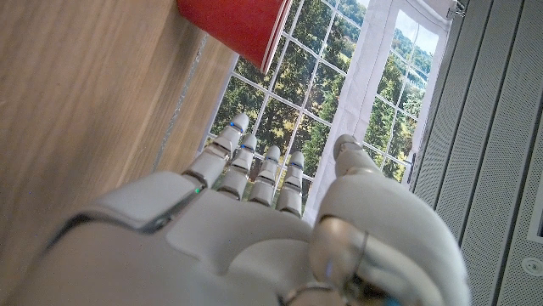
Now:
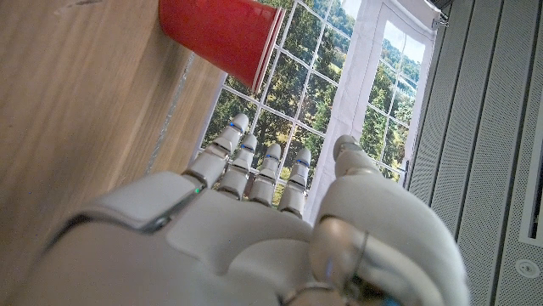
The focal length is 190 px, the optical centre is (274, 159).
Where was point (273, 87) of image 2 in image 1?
[281, 76]
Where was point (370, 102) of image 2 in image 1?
[378, 93]
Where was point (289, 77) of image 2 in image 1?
[297, 66]
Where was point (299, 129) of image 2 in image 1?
[306, 118]
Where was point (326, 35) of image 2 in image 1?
[336, 24]
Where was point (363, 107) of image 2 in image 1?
[371, 98]
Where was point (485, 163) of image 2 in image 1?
[496, 159]
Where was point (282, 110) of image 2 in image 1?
[289, 99]
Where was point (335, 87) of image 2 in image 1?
[343, 77]
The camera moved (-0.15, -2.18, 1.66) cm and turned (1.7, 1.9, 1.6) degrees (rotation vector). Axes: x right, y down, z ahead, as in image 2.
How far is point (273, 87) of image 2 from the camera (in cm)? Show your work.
Same point in image 1: (281, 76)
Lens distortion: small, but non-square pixels can throw off triangulation
Depth ≈ 65.3 cm
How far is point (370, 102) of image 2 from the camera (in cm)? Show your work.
Same point in image 1: (378, 93)
Lens distortion: small
With the camera's turn undone = (378, 93) rotated by (-1.7, -1.9, -1.6) degrees = (367, 98)
Disparity in y = 98 - 102 = -4 px, too small to triangulate
Depth ≈ 78.2 cm
